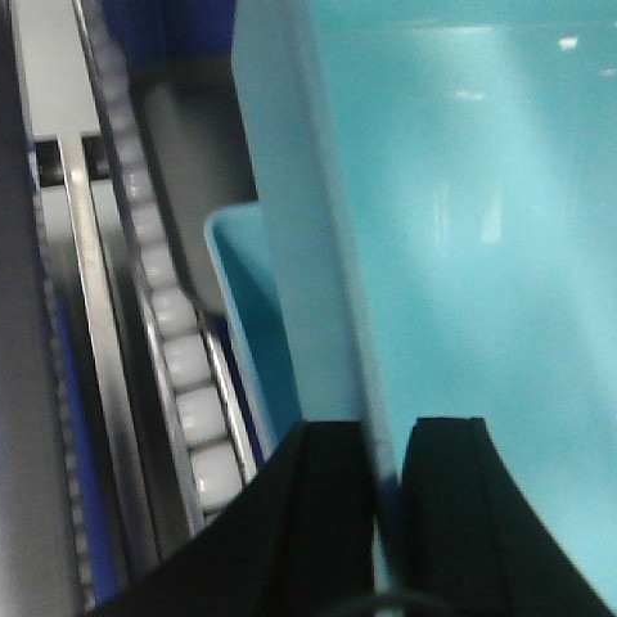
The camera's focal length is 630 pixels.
| deeper of the light-blue plastic bin and the rollers | The rollers |
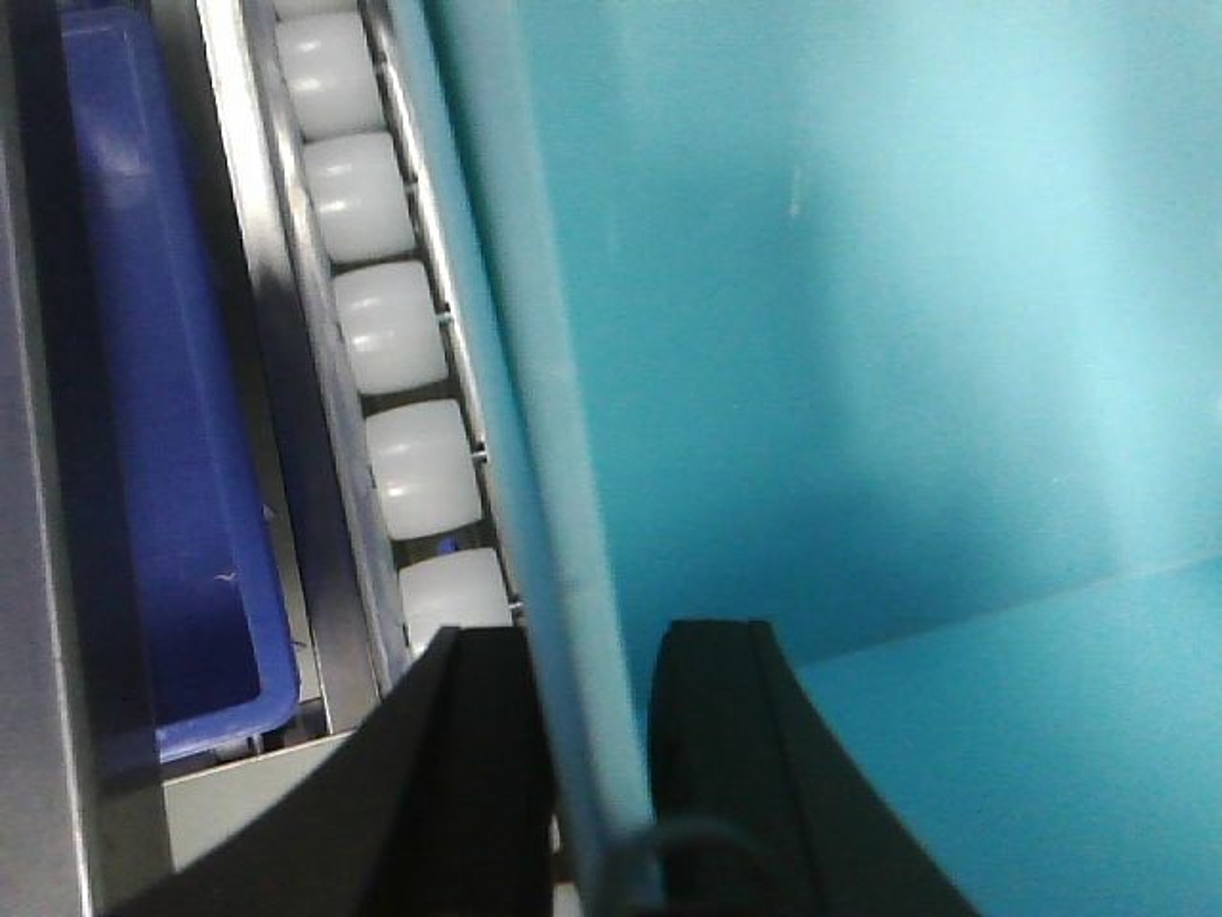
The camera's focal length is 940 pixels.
| deeper of the rollers and the pale blue bin | The rollers |
